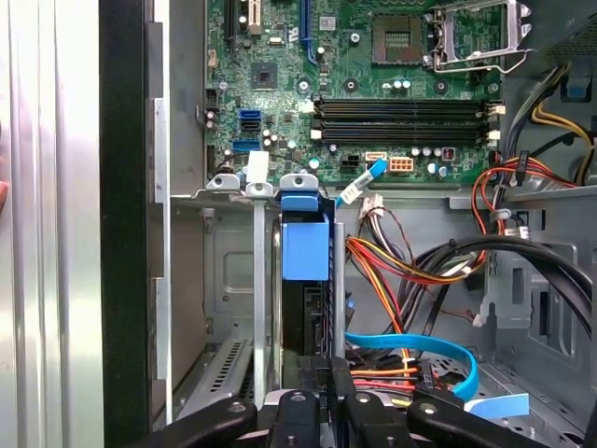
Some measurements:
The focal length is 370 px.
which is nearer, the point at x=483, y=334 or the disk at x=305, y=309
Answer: disk at x=305, y=309
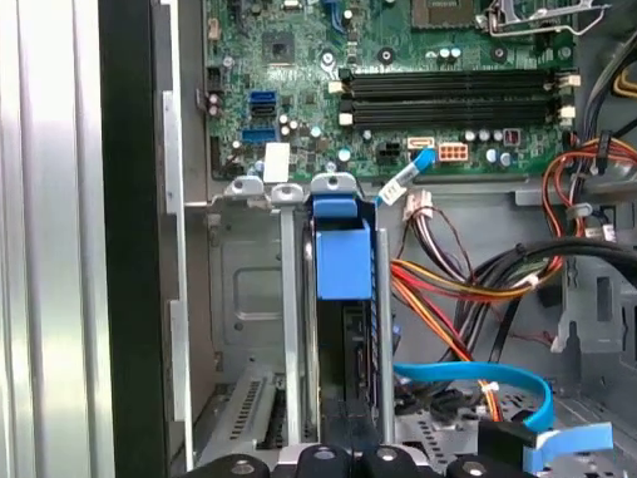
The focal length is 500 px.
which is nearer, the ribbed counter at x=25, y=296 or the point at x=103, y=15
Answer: point at x=103, y=15
